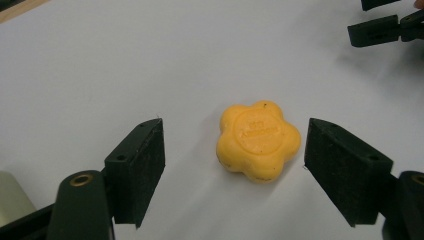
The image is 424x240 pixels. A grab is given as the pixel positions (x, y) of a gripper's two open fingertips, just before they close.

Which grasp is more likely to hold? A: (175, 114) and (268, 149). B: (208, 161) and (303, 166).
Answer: B

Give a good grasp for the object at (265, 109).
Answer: [[206, 127], [305, 166]]

